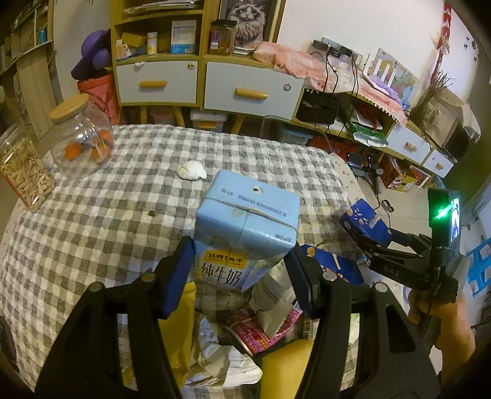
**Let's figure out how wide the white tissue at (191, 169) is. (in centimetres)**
3.0 centimetres

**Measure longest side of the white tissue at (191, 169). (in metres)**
0.045 metres

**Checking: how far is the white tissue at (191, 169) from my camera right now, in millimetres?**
280 millimetres

